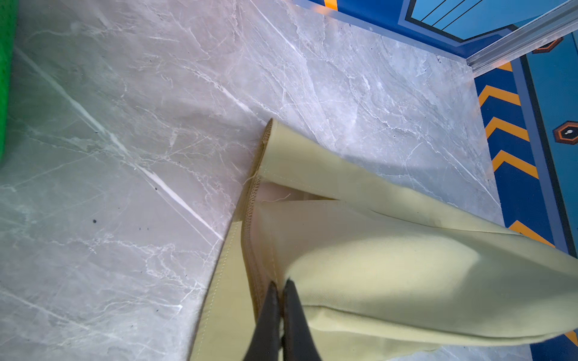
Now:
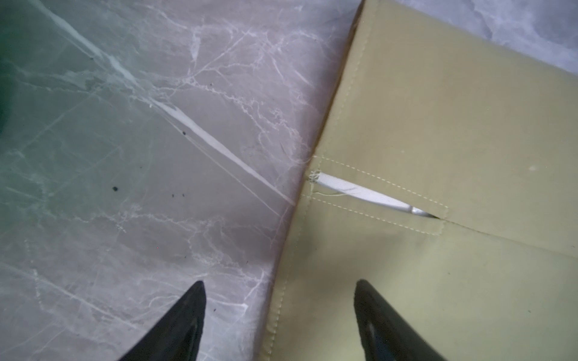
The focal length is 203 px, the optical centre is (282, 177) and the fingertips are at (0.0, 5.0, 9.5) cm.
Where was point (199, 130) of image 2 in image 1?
[167, 188]
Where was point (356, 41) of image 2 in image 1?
[266, 152]
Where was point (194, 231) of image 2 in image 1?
[151, 254]
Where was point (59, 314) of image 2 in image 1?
[13, 322]
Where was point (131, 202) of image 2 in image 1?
[105, 232]
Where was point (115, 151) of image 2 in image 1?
[101, 195]
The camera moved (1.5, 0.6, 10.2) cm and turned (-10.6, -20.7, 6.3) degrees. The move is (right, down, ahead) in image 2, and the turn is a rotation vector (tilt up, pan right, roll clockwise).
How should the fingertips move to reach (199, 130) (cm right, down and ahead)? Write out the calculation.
In image 1: (167, 188)
Lens distortion: small
Corrected for the turn = (167, 188) rotated by (10.6, 20.7, -6.3) degrees = (250, 158)
Disparity in x = 250 - 199 = 51 px
Pixels from centre = 250 - 282 = -32 px
Depth = (focal length * move right - pixels from centre * move ahead) / disparity = (203 * 1.5 - (-32) * 10.2) / 51 = (304.5 - (-326.4)) / 51 = 630.9 / 51 = 12.4 cm
Right of the camera ~ -5.1 cm
Down from the camera ~ -2.7 cm
Offset = (right, down, depth) - fingertips = (-5.1, -2.7, 12.4) - (0.0, 5.0, 9.5) = (-5.1, -7.7, 2.9) cm
Between the fingers? no
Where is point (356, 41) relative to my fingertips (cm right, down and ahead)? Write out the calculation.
In image 1: (266, 152)
Lens distortion: small
Corrected for the turn = (266, 152) rotated by (10.6, 20.7, -6.3) degrees = (337, 108)
Disparity in y = 108 - 41 = 67 px
Pixels from centre = 108 - 177 = -69 px
Depth = (focal length * move down - pixels from centre * move ahead) / disparity = (203 * 0.6 - (-69) * 10.2) / 67 = (121.8 - (-703.8)) / 67 = 825.6 / 67 = 12.3 cm
Right of the camera ~ 4.5 cm
Down from the camera ~ -7.7 cm
Offset = (right, down, depth) - fingertips = (4.5, -7.7, 12.3) - (0.0, 5.0, 9.5) = (4.5, -12.7, 2.8) cm
Between the fingers? no
